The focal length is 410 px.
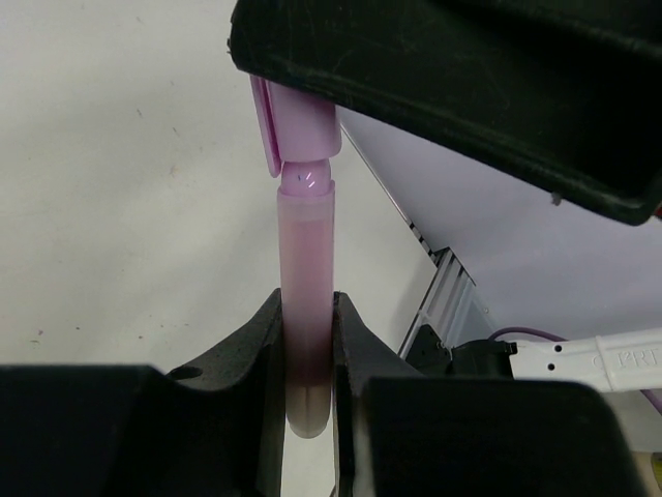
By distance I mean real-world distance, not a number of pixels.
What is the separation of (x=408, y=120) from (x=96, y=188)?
33.6 cm

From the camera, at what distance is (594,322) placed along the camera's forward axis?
2.210 ft

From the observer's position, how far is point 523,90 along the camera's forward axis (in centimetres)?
7.0

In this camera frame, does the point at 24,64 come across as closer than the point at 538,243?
Yes

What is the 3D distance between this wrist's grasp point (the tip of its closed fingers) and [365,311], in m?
0.380

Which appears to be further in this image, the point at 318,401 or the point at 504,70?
the point at 318,401

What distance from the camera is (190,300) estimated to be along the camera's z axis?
36.1 centimetres

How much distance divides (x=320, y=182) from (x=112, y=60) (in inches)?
15.56

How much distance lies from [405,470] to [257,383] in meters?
0.048

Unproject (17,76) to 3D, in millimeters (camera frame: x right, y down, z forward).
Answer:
(-251, -141, 322)

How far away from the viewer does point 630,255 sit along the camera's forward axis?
589 mm

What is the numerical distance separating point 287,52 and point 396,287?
0.528 meters

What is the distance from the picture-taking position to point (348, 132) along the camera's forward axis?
0.681 meters

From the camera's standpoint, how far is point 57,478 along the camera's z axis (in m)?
0.030

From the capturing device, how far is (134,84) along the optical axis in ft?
1.297

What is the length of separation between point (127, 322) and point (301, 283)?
26.8 cm

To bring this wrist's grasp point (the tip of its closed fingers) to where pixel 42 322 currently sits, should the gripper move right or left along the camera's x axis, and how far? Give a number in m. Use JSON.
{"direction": "left", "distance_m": 0.194}

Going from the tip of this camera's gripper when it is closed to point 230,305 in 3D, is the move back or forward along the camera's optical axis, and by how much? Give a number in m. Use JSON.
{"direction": "forward", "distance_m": 0.237}

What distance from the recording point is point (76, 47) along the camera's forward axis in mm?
365

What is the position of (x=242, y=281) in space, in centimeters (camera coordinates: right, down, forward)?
(-8.7, 3.0, 40.5)

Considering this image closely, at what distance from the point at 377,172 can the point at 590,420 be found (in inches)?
26.99

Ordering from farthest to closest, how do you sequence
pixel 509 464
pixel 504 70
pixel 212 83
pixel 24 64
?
pixel 212 83
pixel 24 64
pixel 504 70
pixel 509 464

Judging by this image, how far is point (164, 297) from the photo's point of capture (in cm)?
34.6

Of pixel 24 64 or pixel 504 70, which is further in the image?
pixel 24 64

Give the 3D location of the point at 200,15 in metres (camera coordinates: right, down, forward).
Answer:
(-0.159, -0.289, 0.491)

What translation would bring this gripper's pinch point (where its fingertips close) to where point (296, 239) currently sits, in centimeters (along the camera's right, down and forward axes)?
(-0.2, -2.0, -5.1)

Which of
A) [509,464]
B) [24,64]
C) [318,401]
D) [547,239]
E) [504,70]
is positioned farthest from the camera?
[547,239]
